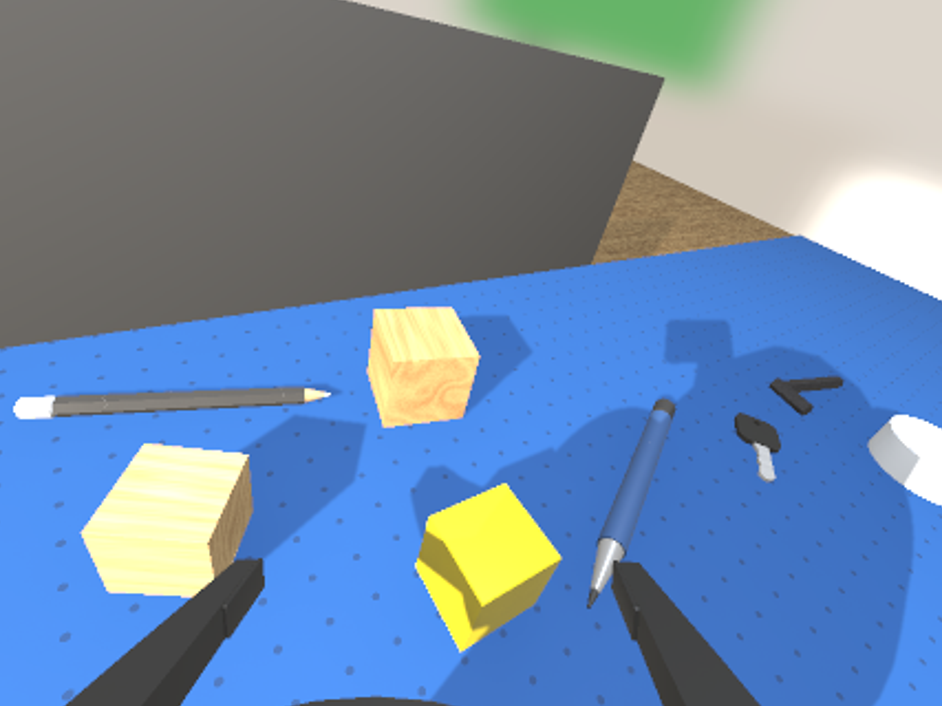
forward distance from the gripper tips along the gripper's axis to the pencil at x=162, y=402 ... 0.079 meters
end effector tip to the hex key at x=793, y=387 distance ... 0.292 meters
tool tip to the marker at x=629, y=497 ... 0.111 meters
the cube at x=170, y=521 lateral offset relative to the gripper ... left by 0.073 meters
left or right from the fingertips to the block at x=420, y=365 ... left
